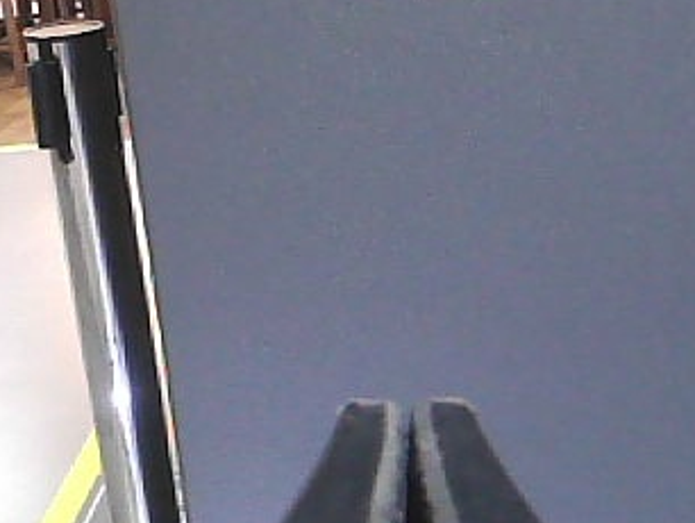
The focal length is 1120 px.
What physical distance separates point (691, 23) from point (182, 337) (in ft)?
0.90

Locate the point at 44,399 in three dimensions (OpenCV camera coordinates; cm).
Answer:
(-56.7, 25.7, 217.6)

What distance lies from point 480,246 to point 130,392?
564mm

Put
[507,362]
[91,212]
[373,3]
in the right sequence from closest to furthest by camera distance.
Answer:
[373,3] < [507,362] < [91,212]

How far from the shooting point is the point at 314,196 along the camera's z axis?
51.0 centimetres

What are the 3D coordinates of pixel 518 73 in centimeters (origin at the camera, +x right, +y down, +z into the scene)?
(7.5, -8.2, 48.3)

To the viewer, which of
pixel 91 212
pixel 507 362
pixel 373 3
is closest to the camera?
pixel 373 3

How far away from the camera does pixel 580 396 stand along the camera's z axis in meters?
0.54

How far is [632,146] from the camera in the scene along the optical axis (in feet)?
1.61

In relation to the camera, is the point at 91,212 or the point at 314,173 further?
the point at 91,212

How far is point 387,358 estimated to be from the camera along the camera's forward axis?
0.54 meters

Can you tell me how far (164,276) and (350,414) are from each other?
0.43 meters

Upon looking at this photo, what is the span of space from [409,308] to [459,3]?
0.14m

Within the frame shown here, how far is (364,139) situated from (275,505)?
200 millimetres

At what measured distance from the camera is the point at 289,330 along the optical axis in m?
0.54

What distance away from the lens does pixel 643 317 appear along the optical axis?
523mm

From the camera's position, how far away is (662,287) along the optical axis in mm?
516

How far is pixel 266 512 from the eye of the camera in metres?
0.58

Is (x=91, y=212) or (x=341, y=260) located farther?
(x=91, y=212)

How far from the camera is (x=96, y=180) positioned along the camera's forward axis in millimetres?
913

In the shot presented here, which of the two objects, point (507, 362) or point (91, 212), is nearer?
point (507, 362)

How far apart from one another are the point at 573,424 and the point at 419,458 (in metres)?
0.46

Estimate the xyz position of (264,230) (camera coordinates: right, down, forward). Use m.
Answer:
(-0.038, -0.014, 0.518)
